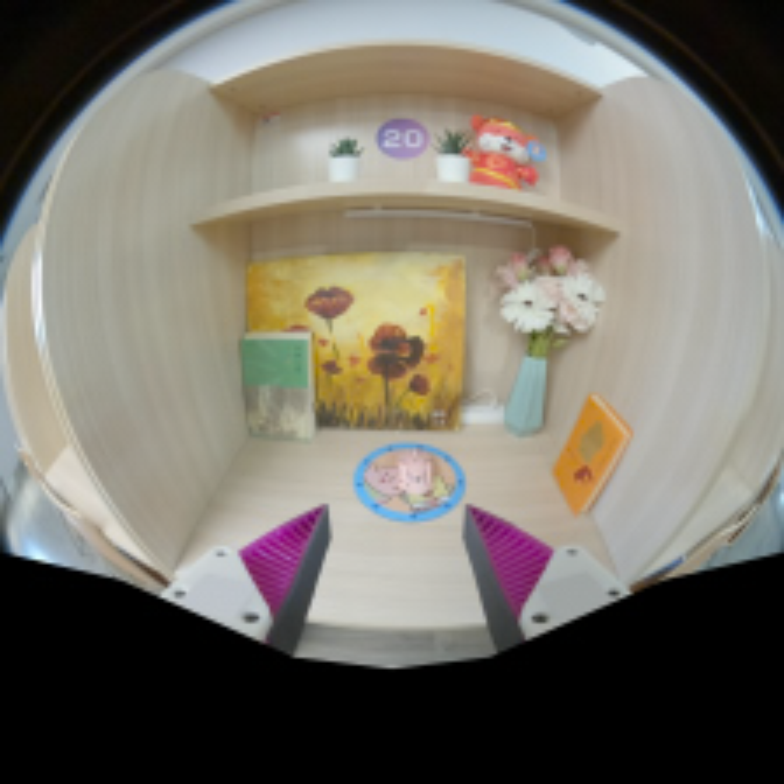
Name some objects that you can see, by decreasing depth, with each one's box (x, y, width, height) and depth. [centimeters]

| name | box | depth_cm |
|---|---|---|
| white power strip | [462, 402, 42, 22] | 74.2 |
| green book | [242, 332, 73, 109] | 65.5 |
| yellow flower painting | [245, 252, 221, 178] | 64.4 |
| light blue vase | [504, 357, 42, 81] | 63.7 |
| round blue placemat | [354, 441, 112, 84] | 52.7 |
| purple round sign | [378, 119, 52, 39] | 49.6 |
| pink and white flower bouquet | [497, 245, 109, 112] | 48.8 |
| orange book | [553, 396, 81, 118] | 43.6 |
| red plush toy | [466, 116, 80, 73] | 43.0 |
| small potted plant | [329, 136, 31, 46] | 37.9 |
| small potted plant | [434, 130, 38, 52] | 36.6 |

